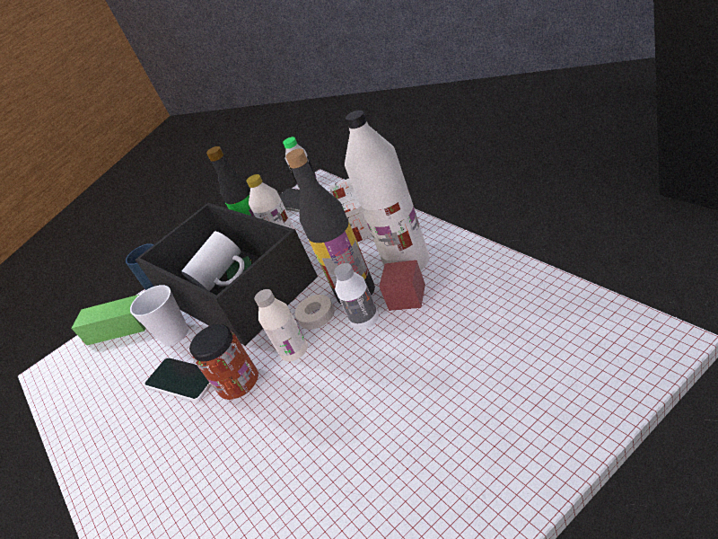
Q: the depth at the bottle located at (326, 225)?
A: roughly 1010 mm
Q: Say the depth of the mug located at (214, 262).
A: roughly 1233 mm
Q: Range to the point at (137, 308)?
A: roughly 1190 mm
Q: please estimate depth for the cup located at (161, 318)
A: roughly 1156 mm
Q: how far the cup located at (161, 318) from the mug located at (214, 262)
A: roughly 152 mm
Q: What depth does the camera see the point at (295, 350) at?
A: roughly 1050 mm
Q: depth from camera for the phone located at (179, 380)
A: roughly 1106 mm
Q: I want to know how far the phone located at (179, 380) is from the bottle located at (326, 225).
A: roughly 394 mm
